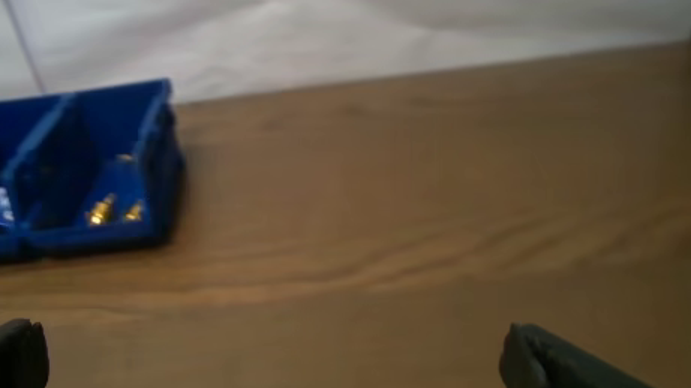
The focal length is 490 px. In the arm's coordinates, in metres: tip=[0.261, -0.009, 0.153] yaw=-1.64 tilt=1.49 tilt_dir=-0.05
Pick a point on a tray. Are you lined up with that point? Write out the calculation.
Tray: pixel (27, 158)
Where the gripper would land if it went straight down: below the picture
Error right in the picture ≈ -0.207 m
Error up in the picture ≈ 0.244 m
Picture right, in the arm's axes = (cos(yaw), sin(yaw)) = (cos(-1.64), sin(-1.64)) = (-0.069, -0.998)
Picture up, in the arm's axes = (-sin(yaw), cos(yaw)) = (0.998, -0.069)
Move = error right × picture right + error up × picture up = -0.207 × (-0.069, -0.998) + 0.244 × (0.998, -0.069) = (0.258, 0.190) m
Goal = tip + move = (0.261, -0.009) + (0.258, 0.190) = (0.519, 0.181) m
Distance to move = √(0.258² + 0.190²) = 0.320 m
Lined up (within 0.02 m)? 0.320 ≥ 0.02, so no
